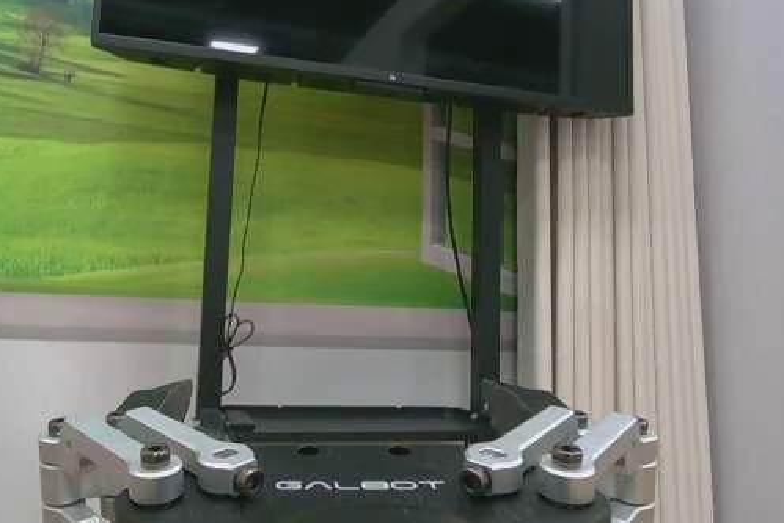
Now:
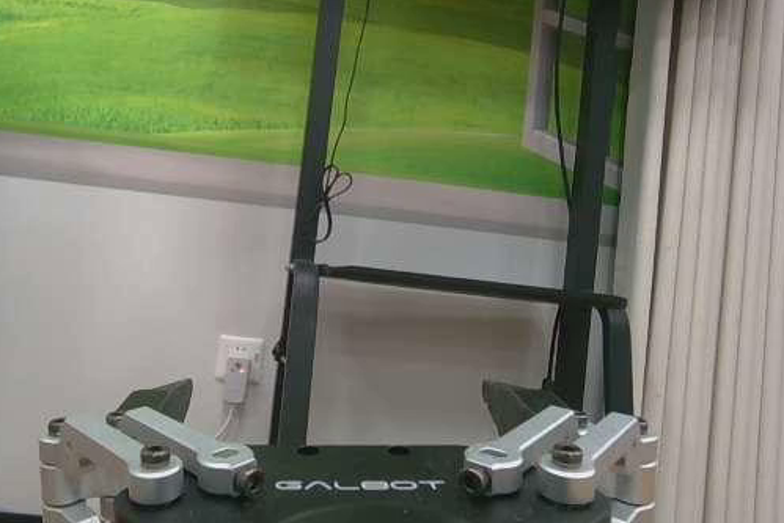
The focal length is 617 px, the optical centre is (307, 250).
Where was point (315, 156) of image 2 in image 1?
[215, 300]
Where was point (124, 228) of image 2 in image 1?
[18, 380]
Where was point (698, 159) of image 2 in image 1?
[583, 271]
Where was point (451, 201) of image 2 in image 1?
[357, 322]
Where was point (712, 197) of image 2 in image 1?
[599, 306]
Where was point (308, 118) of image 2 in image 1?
[206, 260]
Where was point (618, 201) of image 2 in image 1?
[515, 308]
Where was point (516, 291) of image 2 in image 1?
[422, 436]
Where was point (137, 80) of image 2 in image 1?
[24, 222]
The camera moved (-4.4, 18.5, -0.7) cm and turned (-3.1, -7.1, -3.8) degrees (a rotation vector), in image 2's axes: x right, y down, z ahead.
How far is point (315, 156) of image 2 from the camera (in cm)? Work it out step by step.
Same point in image 1: (215, 300)
Lens distortion: small
Without the rotation = (215, 300) rotated by (3.1, 7.1, 3.8) degrees = (290, 263)
Disparity in y = 263 - 156 = 107 px
Pixels from centre = 263 - 250 = 13 px
Depth = (focal length × move down - pixels from centre × move ahead) / disparity = (617 × 18.5 - 13 × (-0.7)) / 107 = (11414.5 - (-9.1)) / 107 = 11423.6 / 107 = 106.8 cm
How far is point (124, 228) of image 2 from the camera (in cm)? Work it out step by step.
Same point in image 1: (18, 380)
Lens distortion: small
Without the rotation = (18, 380) rotated by (3.1, 7.1, 3.8) degrees = (102, 324)
Disparity in y = 324 - 228 = 96 px
Pixels from centre = 324 - 250 = 74 px
Depth = (focal length × move down - pixels from centre × move ahead) / disparity = (617 × 18.5 - 74 × (-0.7)) / 96 = (11414.5 - (-51.8)) / 96 = 11466.3 / 96 = 119.4 cm
